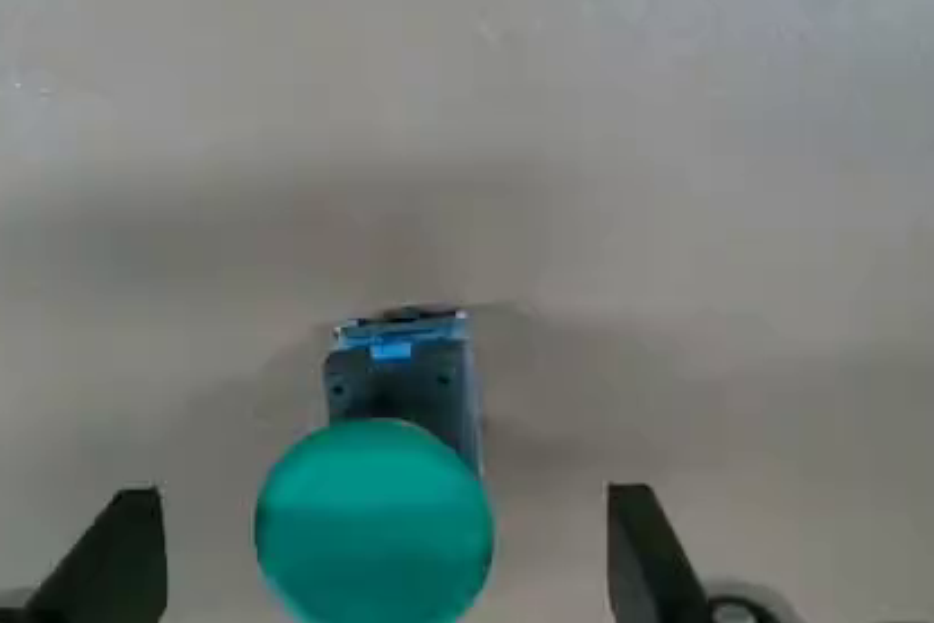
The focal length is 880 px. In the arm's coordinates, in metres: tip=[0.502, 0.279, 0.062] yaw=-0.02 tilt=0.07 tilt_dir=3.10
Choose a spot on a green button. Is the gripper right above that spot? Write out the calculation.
Green button: at (375, 529)
Spot straight below the gripper: (392, 501)
Offset right in the image ≈ 0.000 m
Offset up in the image ≈ 0.005 m (measured in the arm's xy plane; from this camera angle, the point appears below the landing spot)
Image right, in the arm's axes = (cos(yaw), sin(yaw)) = (cos(-0.02), sin(-0.02)) = (1.000, -0.020)
Image up, in the arm's axes = (-sin(yaw), cos(yaw)) = (0.020, 1.000)
Move = offset right · image right + offset up · image up = 0.000 · (1.000, -0.020) + 0.005 · (0.020, 1.000) = (0.000, 0.005) m
New position = tip + move = (0.502, 0.279) + (0.000, 0.005) = (0.502, 0.284) m
Distance to move = √(0.000² + 0.005²) = 0.005 m
Lined up (within 0.02 m)? 0.005 < 0.02, so yes
